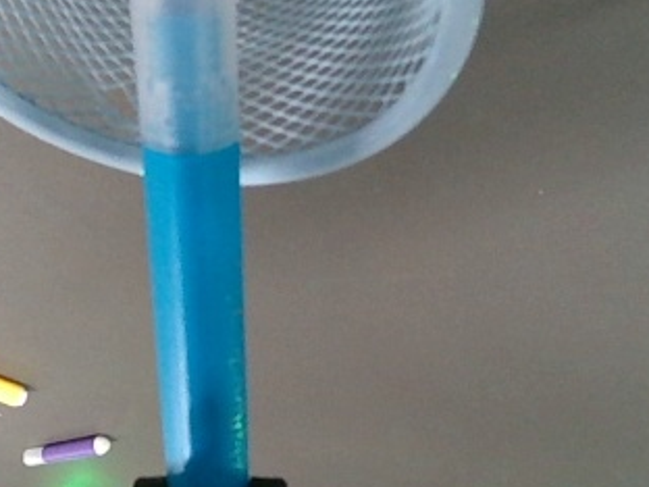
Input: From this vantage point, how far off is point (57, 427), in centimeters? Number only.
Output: 64.4
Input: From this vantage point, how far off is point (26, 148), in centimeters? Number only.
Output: 31.7
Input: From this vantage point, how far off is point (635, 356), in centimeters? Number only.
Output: 38.6
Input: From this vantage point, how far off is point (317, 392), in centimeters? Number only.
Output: 48.4
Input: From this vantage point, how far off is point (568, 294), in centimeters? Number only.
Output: 34.9
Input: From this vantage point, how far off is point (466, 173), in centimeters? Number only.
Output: 29.2
